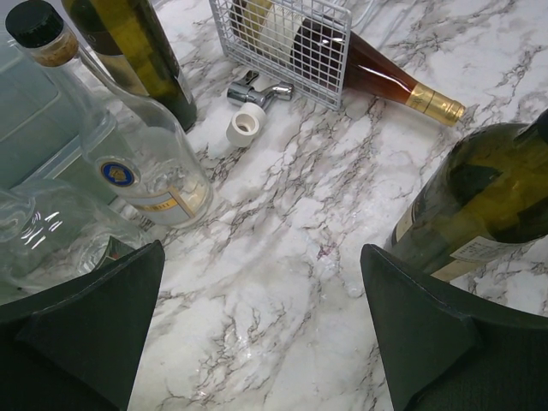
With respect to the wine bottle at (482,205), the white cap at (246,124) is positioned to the left in the frame.
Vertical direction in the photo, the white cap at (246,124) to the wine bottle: down.
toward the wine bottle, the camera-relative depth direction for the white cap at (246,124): closer
